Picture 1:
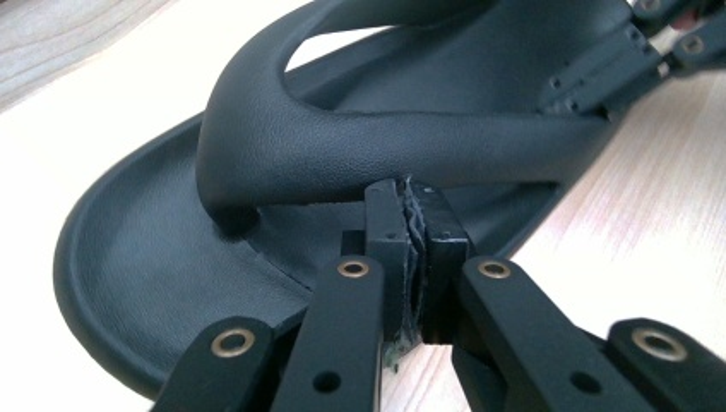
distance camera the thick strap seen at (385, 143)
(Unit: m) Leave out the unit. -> 0.099
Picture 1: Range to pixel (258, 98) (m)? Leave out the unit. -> 0.096
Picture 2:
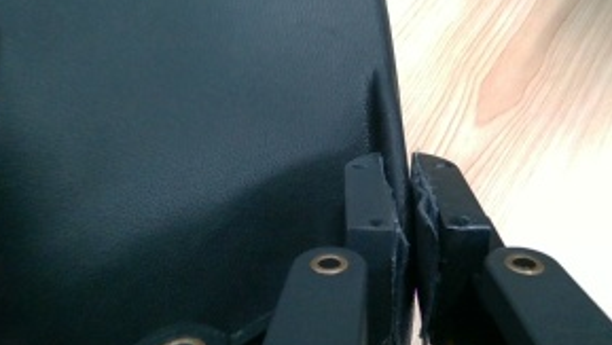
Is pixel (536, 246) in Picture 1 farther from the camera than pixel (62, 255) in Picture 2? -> yes
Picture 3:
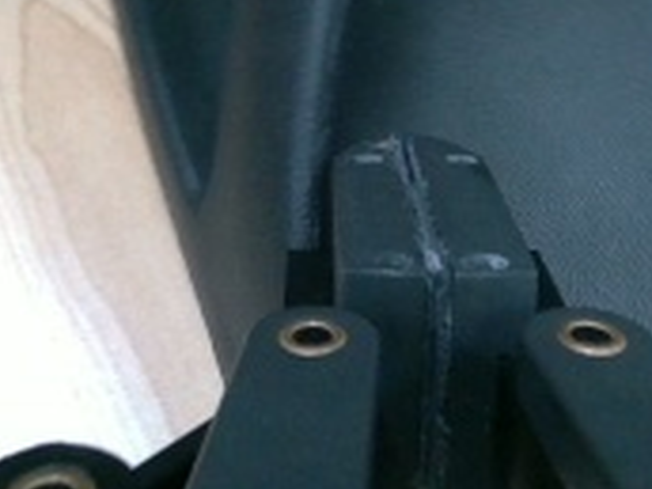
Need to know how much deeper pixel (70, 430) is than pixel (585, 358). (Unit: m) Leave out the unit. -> 0.075
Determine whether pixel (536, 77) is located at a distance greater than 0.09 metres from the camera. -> yes
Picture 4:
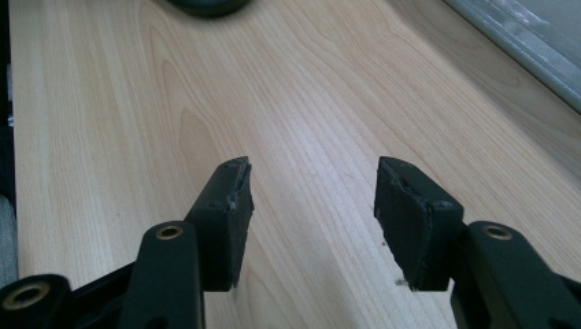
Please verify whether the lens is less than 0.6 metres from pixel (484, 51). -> yes
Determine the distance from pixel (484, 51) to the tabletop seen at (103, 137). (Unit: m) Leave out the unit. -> 0.296
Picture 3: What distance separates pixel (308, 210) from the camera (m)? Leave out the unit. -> 0.108
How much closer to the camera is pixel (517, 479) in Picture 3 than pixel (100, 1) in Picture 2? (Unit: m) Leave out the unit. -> 0.079
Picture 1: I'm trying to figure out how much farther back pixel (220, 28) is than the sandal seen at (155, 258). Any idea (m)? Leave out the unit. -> 0.046
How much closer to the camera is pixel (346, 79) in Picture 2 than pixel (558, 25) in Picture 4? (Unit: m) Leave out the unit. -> 0.075
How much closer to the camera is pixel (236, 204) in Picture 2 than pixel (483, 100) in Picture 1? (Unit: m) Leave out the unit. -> 0.029
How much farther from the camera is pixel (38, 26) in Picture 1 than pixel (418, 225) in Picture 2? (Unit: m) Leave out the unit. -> 0.057
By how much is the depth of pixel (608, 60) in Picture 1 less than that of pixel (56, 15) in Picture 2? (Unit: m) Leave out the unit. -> 0.032
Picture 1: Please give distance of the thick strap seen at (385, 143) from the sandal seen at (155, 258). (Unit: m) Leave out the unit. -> 0.085
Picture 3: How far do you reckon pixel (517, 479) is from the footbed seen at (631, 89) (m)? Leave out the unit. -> 0.096
